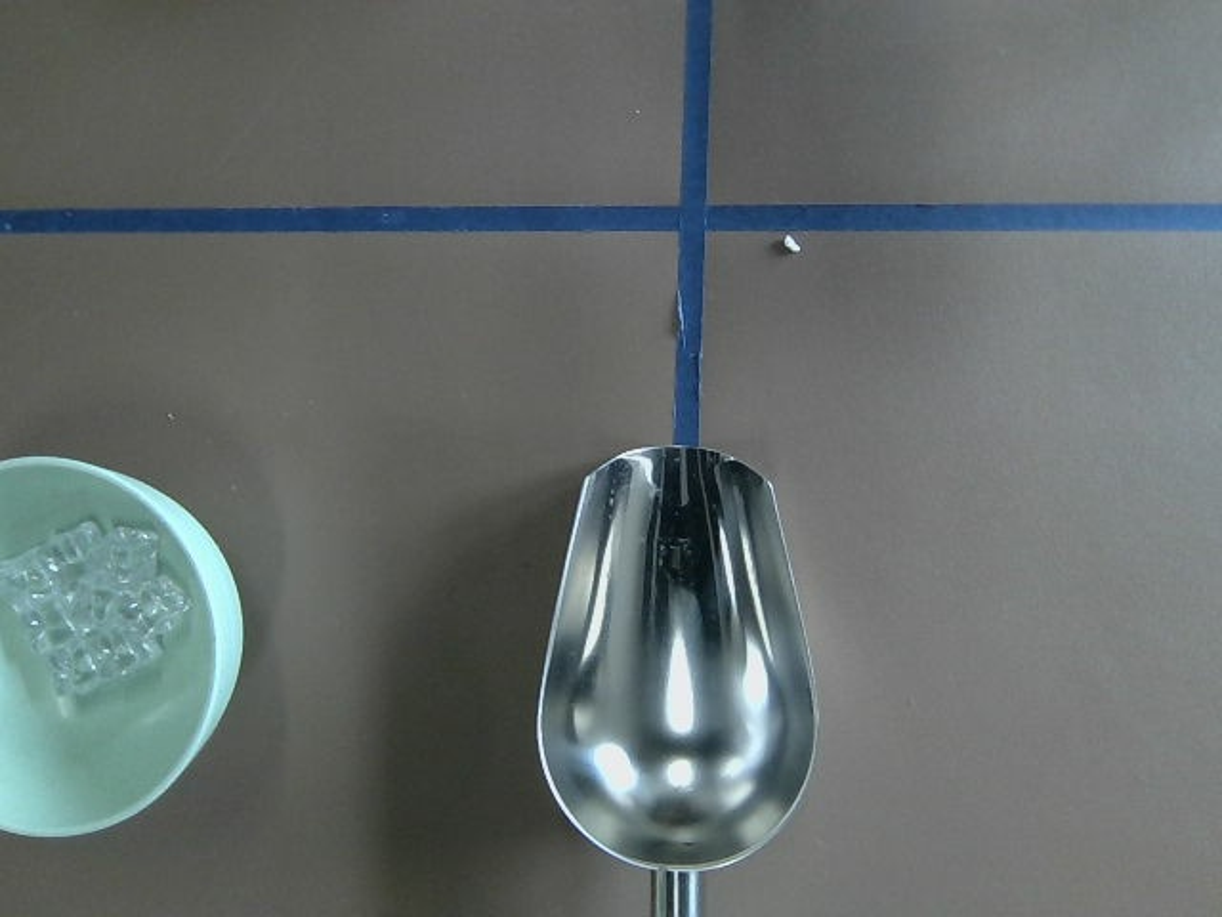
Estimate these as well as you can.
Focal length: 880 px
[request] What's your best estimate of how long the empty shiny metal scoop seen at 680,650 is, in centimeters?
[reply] Around 14.9 cm
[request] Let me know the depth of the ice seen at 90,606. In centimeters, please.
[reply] Around 35.9 cm
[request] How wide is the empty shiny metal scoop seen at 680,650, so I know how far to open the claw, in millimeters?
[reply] Around 95 mm
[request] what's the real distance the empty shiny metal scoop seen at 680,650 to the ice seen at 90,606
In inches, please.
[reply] Around 9.5 in
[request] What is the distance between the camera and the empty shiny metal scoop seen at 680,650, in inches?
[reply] Around 12.7 in
